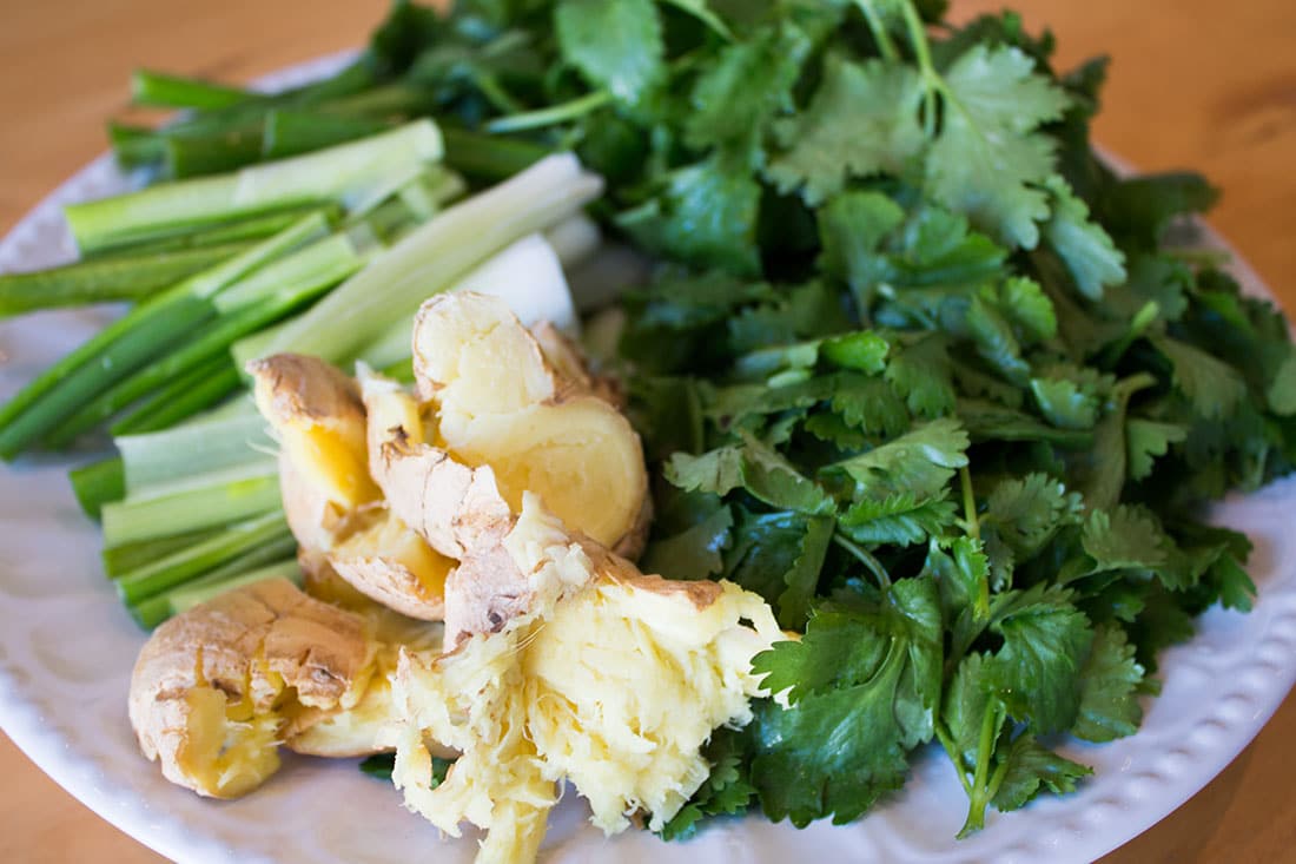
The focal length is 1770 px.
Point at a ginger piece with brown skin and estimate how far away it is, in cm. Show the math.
Location: (341, 487)
Opposite edges: (271, 357), (414, 617)
Span in the image = √((414 - 271)² + (617 - 357)²) = 297 px
Real span ≈ 5.0 cm
Depth = focal length · real span / span in the image = 1770 · 5.0 / 297 = 29.8 cm
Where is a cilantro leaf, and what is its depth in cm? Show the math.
Location: (847, 706)
Opposite edges: (778, 817), (928, 579)
Span in the image = √((928 - 778)² + (817 - 579)²) = 281 px
Real span ≈ 4.4 cm
Depth = focal length · real span / span in the image = 1770 · 4.4 / 281 = 27.7 cm
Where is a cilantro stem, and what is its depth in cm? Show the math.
Location: (974, 536)
Opposite edges: (964, 466), (985, 620)
Span in the image = √((985 - 964)² + (620 - 466)²) = 155 px
Real span ≈ 2.5 cm
Depth = focal length · real span / span in the image = 1770 · 2.5 / 155 = 28.5 cm
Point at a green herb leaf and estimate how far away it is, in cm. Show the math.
Location: (997, 142)
Opposite edges: (994, 48), (997, 235)
Span in the image = √((997 - 994)² + (235 - 48)²) = 187 px
Real span ≈ 3.6 cm
Depth = focal length · real span / span in the image = 1770 · 3.6 / 187 = 34.1 cm
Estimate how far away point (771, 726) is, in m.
0.280
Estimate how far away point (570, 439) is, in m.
0.291
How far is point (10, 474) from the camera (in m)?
0.341
